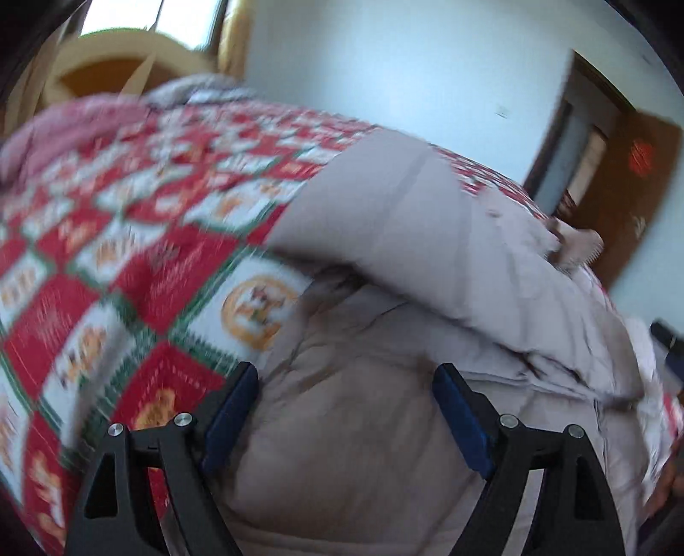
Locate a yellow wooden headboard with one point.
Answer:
(119, 56)

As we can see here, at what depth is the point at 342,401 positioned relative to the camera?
0.096 meters

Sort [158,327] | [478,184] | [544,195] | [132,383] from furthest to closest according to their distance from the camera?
[544,195] → [478,184] → [158,327] → [132,383]

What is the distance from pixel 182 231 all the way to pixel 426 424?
0.216 meters

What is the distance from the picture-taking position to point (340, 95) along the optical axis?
161.1cm

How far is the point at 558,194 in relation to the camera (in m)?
2.732

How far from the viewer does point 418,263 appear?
4.55 inches

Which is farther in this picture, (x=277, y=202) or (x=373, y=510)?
(x=277, y=202)

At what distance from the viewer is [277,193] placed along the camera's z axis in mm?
257

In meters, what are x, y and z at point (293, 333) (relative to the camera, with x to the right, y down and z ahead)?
(-0.024, 0.018, 0.119)

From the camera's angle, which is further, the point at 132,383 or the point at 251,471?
the point at 132,383

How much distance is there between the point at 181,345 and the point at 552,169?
427.9cm

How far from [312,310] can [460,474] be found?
0.332ft

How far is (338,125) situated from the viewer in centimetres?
72.0

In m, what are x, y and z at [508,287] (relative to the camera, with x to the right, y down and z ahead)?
(0.092, -0.005, 0.128)

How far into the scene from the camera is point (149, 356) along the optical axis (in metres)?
0.106

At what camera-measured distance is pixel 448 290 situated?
0.383 feet

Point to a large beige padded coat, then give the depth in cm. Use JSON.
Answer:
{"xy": [384, 308], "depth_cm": 13.1}

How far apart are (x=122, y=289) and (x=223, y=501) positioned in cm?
14.0
